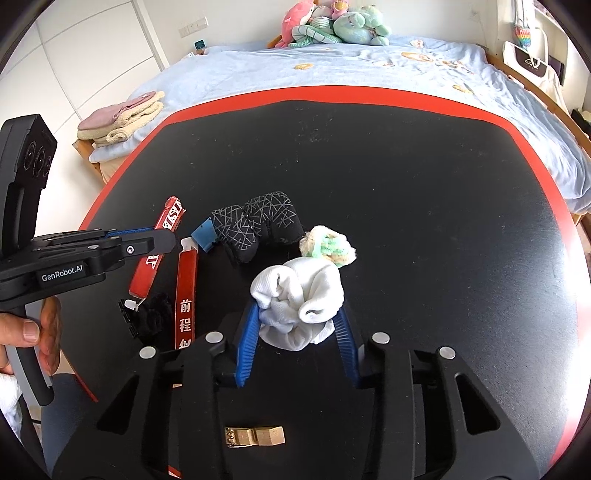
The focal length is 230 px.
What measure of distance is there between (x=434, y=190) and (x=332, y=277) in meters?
0.14

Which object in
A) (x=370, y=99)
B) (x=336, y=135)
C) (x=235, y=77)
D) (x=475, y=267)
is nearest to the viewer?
(x=475, y=267)

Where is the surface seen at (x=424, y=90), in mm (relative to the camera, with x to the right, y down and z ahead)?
(329, -379, 416)

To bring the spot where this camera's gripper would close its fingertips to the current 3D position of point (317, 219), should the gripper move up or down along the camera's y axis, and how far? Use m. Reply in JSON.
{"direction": "up", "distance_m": 0.052}

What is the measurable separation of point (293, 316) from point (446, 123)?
30.6 centimetres

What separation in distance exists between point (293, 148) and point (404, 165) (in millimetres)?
118

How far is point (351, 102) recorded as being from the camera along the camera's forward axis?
0.920 ft

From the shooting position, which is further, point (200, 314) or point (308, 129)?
point (308, 129)

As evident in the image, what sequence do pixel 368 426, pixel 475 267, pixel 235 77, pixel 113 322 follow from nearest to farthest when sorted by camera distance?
pixel 368 426 → pixel 475 267 → pixel 113 322 → pixel 235 77

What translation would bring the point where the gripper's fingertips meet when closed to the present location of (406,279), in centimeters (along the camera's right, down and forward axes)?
(7.3, -1.0, 0.9)

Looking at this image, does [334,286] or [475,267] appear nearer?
[334,286]

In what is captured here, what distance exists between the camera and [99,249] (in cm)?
8.0

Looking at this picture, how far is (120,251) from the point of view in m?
0.09

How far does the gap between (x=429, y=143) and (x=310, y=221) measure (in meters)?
0.17

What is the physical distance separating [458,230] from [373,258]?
0.08 meters

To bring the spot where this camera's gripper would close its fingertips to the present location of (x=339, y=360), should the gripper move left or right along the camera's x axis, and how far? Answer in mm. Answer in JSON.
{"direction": "right", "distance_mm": 25}

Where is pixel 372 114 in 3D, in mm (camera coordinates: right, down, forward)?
(102, -164, 254)

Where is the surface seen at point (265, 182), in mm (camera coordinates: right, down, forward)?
(-29, -55, 213)

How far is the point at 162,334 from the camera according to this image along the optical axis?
0.481ft

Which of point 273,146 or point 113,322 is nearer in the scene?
point 113,322

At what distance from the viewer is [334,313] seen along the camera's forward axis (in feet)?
0.31

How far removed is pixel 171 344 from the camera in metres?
0.14

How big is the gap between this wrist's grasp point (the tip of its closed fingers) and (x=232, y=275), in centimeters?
6.1

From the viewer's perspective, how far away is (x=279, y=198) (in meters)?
0.15

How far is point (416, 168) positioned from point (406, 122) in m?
0.10

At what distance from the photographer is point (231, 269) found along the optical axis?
0.17m

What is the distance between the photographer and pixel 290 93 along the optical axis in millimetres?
330
